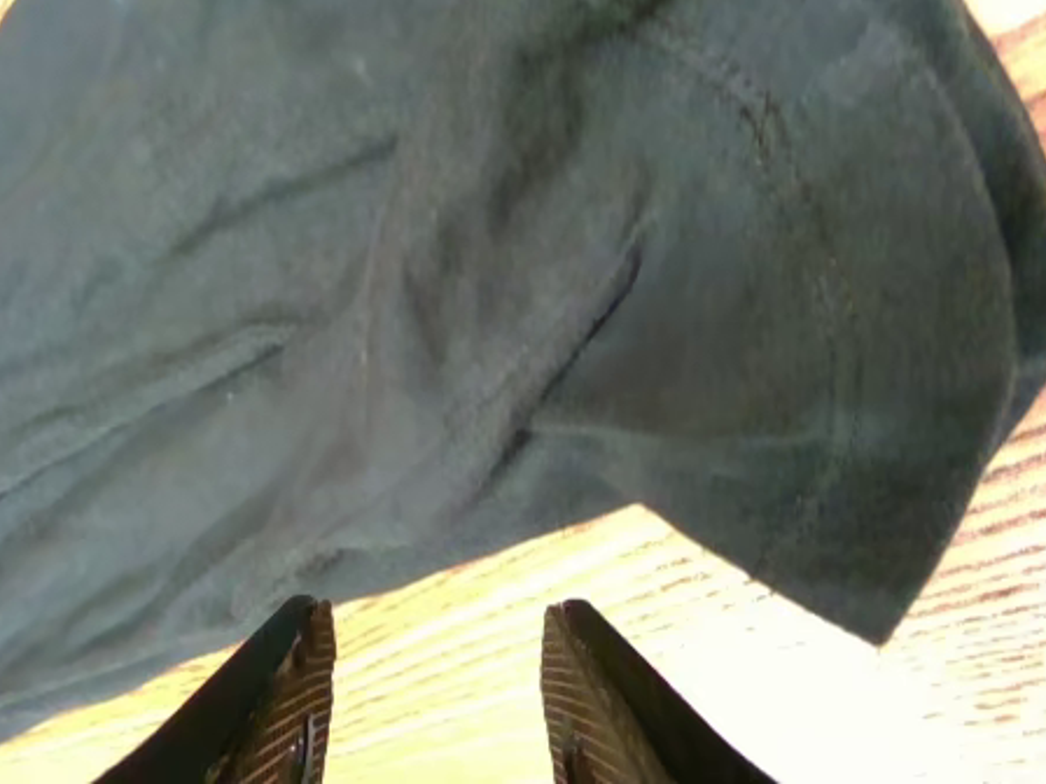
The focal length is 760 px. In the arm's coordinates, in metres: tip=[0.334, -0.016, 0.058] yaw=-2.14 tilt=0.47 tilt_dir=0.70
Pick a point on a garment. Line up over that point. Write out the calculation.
Garment: pixel (398, 250)
Where the gripper would land: (575, 453)
Error right in the picture ≈ -0.040 m
Error up in the picture ≈ 0.037 m
Picture right, in the arm's axes = (cos(yaw), sin(yaw)) = (cos(-2.14), sin(-2.14)) = (-0.539, -0.842)
Picture up, in the arm's axes = (-sin(yaw), cos(yaw)) = (0.842, -0.539)
Move = error right * picture right + error up * picture up = -0.040 * (-0.539, -0.842) + 0.037 * (0.842, -0.539) = (0.053, 0.014) m
Target = tip + move = (0.334, -0.016) + (0.053, 0.014) = (0.387, -0.002) m
Distance to move = sqrt(0.053^2 + 0.014^2) = 0.055 m
Lined up before the move (within 0.02 m)? 0.055 >= 0.02, so no
